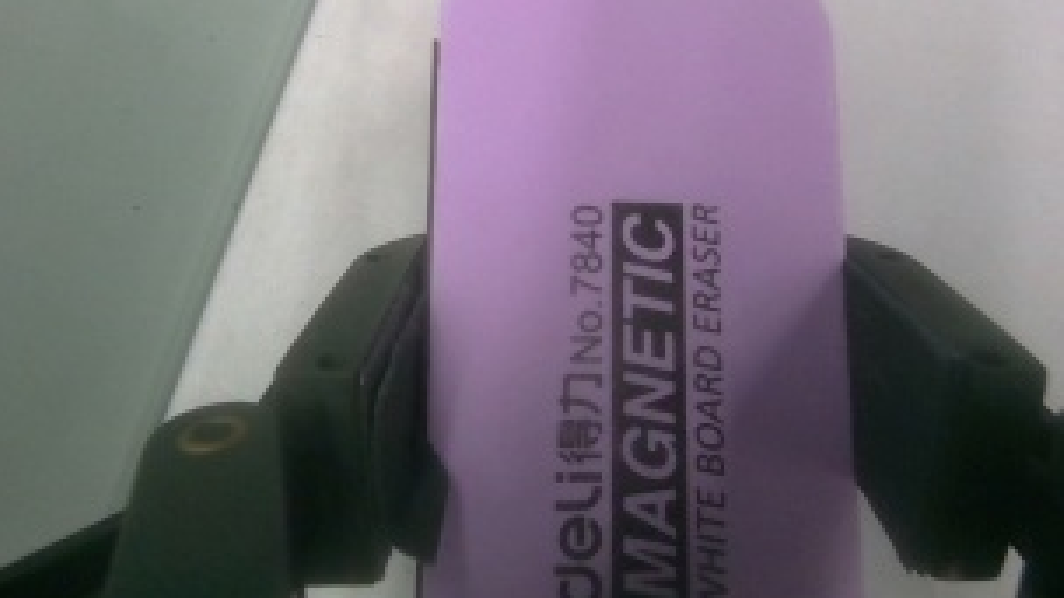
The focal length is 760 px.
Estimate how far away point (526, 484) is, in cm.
7.4
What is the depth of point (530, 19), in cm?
8.3
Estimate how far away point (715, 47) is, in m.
0.085
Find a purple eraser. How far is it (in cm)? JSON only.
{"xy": [642, 417], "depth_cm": 7.7}
